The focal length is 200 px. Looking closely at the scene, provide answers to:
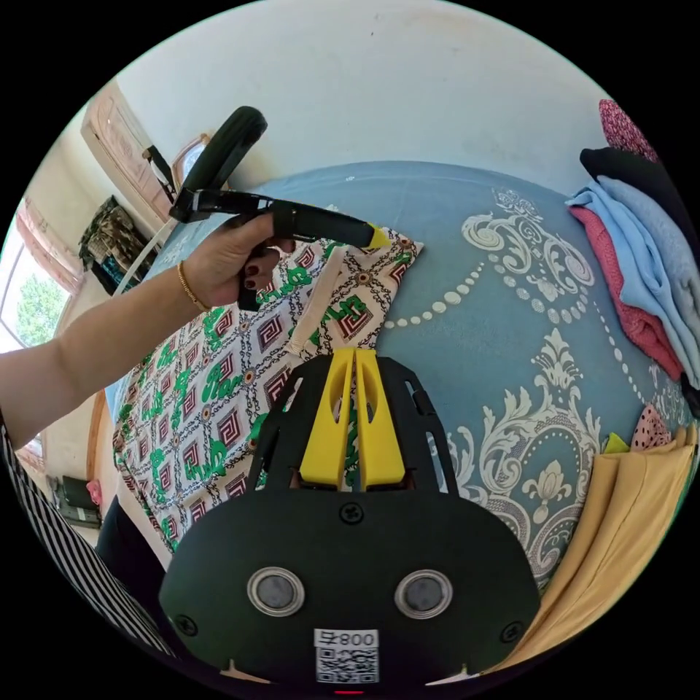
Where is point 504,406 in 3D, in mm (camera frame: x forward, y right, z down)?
(167, 151, 50)

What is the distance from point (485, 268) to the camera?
23.6 cm

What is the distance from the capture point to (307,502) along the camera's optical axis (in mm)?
46

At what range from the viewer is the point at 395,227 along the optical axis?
0.31m

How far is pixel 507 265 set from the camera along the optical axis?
0.23 meters

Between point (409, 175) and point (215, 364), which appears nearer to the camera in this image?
point (215, 364)

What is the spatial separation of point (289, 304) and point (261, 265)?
0.11 meters

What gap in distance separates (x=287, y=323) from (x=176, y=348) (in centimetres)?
30.3

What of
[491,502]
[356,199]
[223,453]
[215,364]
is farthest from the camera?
[356,199]

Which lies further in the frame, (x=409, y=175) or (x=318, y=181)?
(x=318, y=181)

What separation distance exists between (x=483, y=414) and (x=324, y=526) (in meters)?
0.19

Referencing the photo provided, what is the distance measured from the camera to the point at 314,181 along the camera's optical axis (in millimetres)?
483

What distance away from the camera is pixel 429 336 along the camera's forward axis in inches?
8.69

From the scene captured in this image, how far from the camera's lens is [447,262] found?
25.6 cm

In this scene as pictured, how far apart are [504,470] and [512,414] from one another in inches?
2.21

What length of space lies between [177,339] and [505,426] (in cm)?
58.8

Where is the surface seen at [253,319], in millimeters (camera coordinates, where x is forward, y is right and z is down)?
(302, -160, -60)

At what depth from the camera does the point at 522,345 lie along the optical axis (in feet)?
0.61

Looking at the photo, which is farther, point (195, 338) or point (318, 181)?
point (318, 181)

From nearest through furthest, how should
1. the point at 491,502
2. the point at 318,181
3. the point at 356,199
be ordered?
the point at 491,502 < the point at 356,199 < the point at 318,181

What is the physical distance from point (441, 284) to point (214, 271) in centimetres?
26.2

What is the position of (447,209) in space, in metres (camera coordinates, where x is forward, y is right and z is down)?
(0.301, 0.177, -0.275)

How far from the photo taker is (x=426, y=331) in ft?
0.73
